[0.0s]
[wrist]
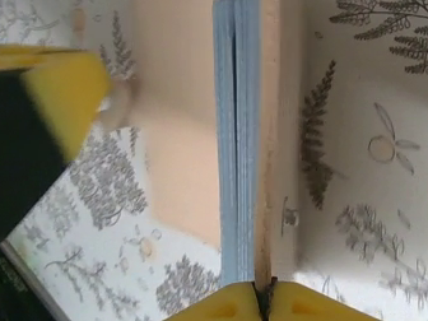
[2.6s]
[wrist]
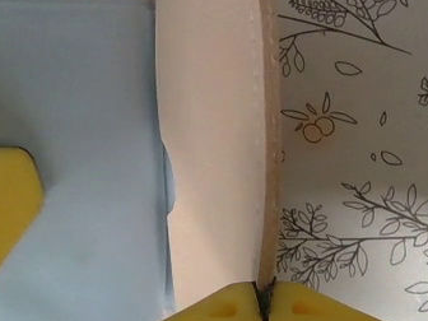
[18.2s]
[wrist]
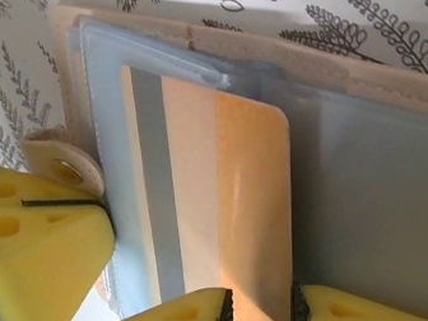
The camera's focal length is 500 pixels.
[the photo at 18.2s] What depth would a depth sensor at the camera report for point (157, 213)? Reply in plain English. About 13.0 centimeters from the camera.
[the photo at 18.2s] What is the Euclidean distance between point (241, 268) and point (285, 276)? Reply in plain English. Around 1.3 centimeters, point to point.
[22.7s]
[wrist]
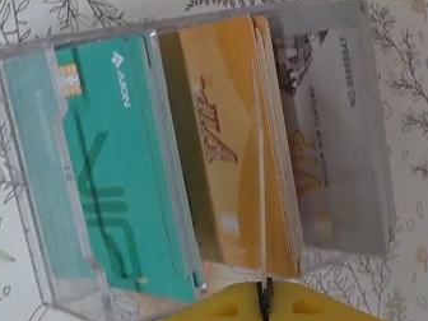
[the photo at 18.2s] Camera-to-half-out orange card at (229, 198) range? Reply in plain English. Looks like 10.3 centimeters.
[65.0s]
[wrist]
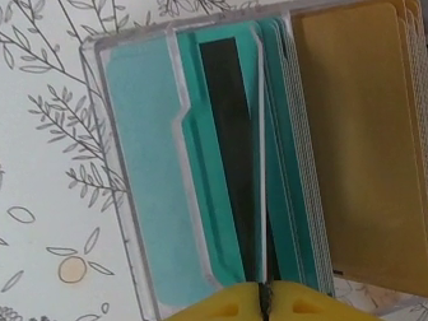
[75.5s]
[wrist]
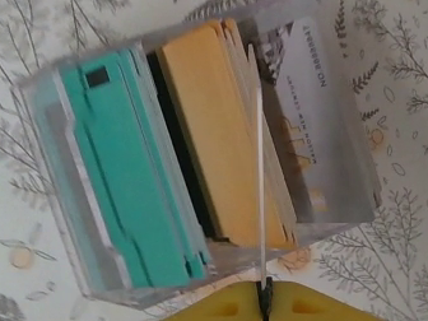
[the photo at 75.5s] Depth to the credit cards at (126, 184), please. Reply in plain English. Its depth is about 20.7 centimeters.
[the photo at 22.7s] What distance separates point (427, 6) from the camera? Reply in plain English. Around 28.0 centimeters.
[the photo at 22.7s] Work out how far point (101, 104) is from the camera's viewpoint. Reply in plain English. Close to 17.3 centimeters.
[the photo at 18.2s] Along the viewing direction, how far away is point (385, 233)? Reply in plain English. Point (385, 233) sits about 8.2 centimeters away.
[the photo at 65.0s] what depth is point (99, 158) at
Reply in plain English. 17.5 centimeters or so.
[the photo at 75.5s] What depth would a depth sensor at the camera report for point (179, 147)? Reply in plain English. It's 21.3 centimeters away.
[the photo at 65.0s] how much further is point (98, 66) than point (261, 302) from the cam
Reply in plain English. 8.3 centimeters behind.
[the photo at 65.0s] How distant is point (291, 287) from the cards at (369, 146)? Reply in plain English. Estimated: 7.7 centimeters.
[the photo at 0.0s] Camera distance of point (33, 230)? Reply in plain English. The camera is 35.9 centimeters from point (33, 230).
